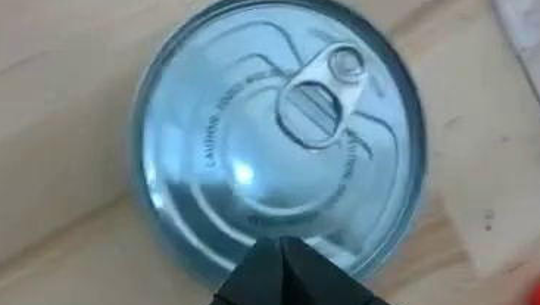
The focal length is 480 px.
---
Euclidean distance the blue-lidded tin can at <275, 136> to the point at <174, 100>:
3.0 cm.
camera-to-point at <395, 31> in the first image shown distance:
17.7 cm.
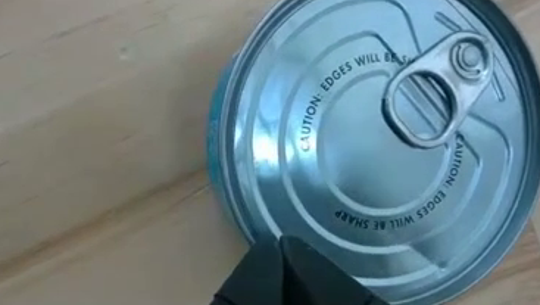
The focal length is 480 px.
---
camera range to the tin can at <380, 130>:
12.8 cm.
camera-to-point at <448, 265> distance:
13.0 cm.
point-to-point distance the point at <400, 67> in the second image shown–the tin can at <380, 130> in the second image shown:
1.8 cm.
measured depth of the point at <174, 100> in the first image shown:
13.0 cm.
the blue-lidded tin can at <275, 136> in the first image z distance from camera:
13.3 cm.
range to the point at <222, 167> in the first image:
13.0 cm.
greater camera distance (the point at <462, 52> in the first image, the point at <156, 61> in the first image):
The point at <462, 52> in the first image.
